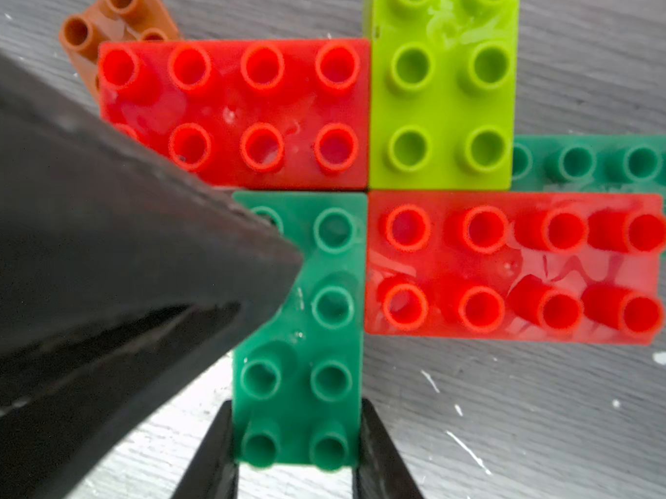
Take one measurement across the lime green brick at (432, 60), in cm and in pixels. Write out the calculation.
True size ~ 2.9 cm
Edge pixels: (372, 59), (515, 62)
Apparent size = sqrt((515 - 372)**2 + (62 - 59)**2) = 143 px
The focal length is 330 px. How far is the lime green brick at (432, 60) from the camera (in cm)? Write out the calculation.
Distance = focal length * true size / apparent size = 330 * 2.9 / 143 = 6.7 cm
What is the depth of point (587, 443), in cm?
11.0
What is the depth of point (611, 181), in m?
0.080
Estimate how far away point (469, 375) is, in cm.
11.2
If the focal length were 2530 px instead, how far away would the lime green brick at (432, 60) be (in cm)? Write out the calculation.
Distance = focal length * true size / apparent size = 2530 * 2.9 / 143 = 51.3 cm
